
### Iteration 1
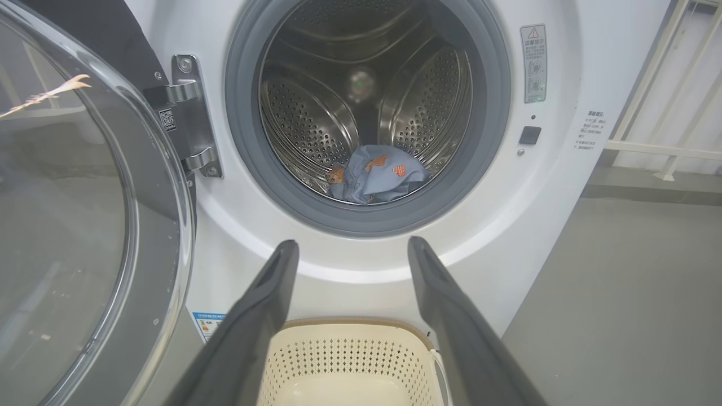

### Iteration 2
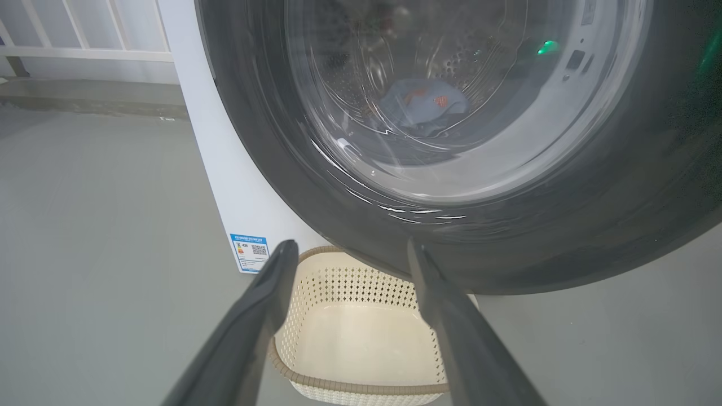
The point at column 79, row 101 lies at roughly 89.6 cm from the camera.
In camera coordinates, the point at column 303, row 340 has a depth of 44.7 cm.
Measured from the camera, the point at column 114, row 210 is 62.3 cm away.
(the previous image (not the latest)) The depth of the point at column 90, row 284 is 18.9 cm.
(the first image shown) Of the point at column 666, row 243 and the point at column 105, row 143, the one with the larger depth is the point at column 666, row 243.
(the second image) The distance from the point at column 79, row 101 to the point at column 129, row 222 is 67.4 cm.
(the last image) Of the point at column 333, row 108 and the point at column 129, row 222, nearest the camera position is the point at column 333, row 108.
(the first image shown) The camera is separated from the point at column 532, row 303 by 64.0 cm.
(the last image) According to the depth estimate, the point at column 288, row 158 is 33.2 cm from the camera.
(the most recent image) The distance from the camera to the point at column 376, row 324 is 49.1 cm.
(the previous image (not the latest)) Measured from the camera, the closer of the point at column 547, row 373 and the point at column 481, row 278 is the point at column 481, row 278.
